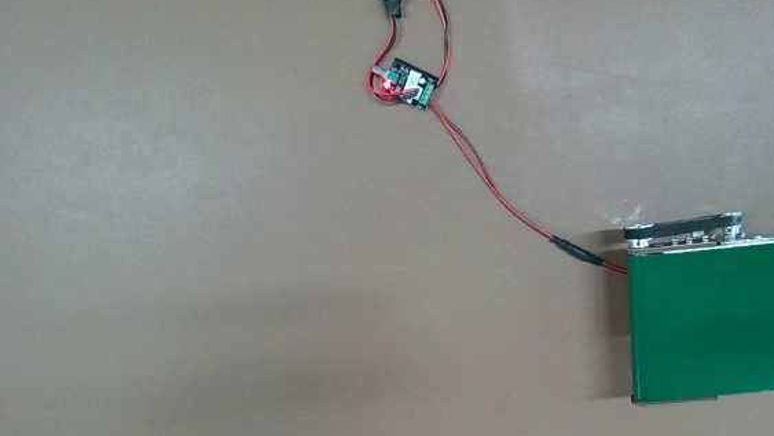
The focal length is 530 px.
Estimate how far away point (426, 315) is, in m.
0.591
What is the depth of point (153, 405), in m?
0.625
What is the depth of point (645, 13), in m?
0.522
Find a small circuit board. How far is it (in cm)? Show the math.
Location: (404, 77)
Endpoints: (388, 71), (432, 96)
Span in the image = √((432 - 388)² + (96 - 71)²) = 51 px
Actual span ≈ 5.1 cm
Depth = focal length · actual span / span in the image = 530 · 5.1 / 51 = 53.0 cm
